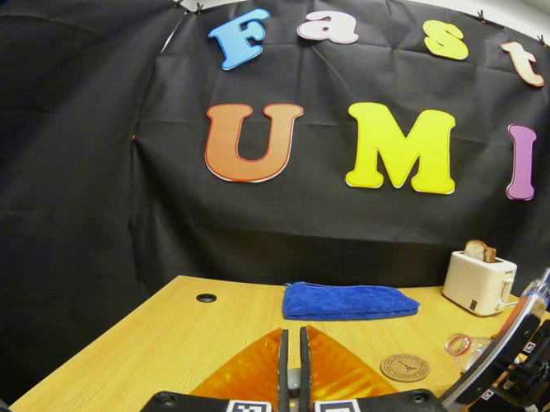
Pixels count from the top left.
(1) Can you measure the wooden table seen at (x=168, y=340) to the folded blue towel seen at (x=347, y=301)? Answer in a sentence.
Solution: A string stretched from the wooden table seen at (x=168, y=340) to the folded blue towel seen at (x=347, y=301) would measure 409 millimetres.
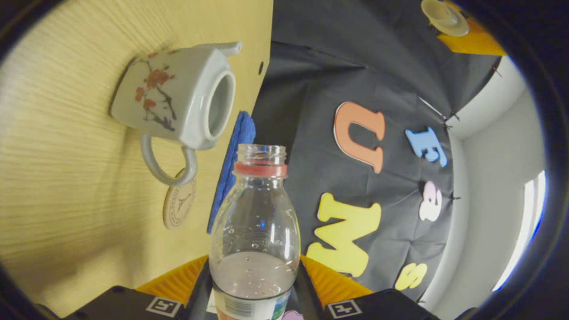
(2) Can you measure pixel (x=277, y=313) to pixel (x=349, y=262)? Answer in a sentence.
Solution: A string stretched from pixel (x=277, y=313) to pixel (x=349, y=262) would measure 725 millimetres.
